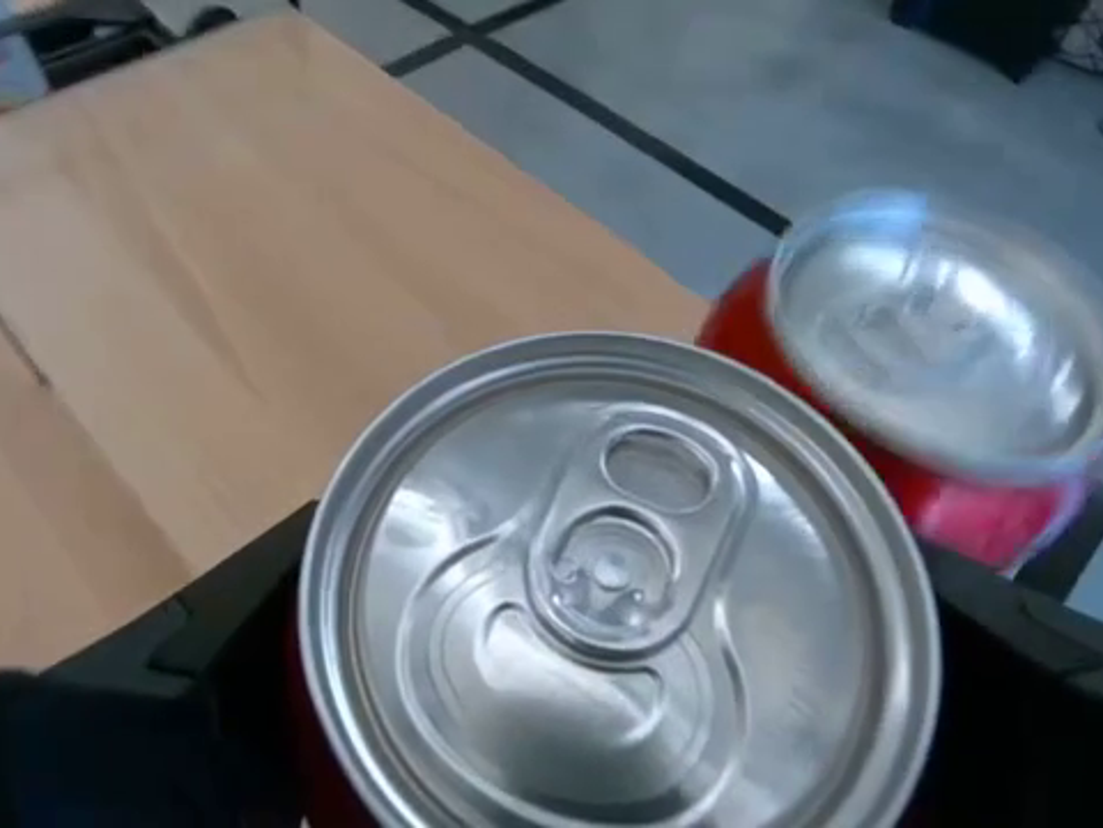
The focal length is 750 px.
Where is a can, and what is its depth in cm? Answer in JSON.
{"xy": [619, 622], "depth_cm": 6.3}
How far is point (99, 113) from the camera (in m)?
0.327
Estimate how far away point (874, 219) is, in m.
0.124
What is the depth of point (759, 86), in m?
1.932
